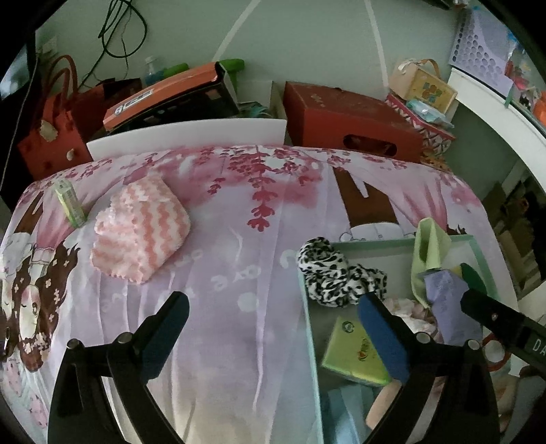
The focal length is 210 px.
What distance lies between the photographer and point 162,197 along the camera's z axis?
0.211 metres

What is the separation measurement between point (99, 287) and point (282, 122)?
13.84 inches

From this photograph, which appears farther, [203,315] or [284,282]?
[284,282]

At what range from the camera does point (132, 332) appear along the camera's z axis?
14.7 centimetres

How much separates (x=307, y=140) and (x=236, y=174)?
0.190 m

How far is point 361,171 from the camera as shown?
0.308 m

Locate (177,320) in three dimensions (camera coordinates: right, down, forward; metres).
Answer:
(-0.047, 0.042, 0.090)

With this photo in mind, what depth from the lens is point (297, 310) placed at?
180mm

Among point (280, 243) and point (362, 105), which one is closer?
point (280, 243)

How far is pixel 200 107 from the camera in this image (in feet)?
1.023

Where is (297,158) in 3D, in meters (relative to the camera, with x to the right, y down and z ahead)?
(0.039, -0.119, 0.310)

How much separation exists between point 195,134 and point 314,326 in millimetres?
333

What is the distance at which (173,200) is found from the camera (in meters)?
0.209

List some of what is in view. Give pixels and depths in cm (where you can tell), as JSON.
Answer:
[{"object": "orange-and-black box", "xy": [167, 95], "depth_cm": 25.2}, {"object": "red bag", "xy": [51, 136]}, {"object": "small green pack", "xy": [69, 203]}, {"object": "leopard-print scrunchie", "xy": [336, 273], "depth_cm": 14.4}, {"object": "pink zigzag cloth", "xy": [140, 232], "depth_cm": 17.6}, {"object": "lime tissue pack", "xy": [351, 351], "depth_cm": 13.5}]

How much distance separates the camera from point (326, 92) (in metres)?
0.446

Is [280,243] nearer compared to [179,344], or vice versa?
[179,344]

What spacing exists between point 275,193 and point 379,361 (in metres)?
0.216

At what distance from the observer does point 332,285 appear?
14.6cm
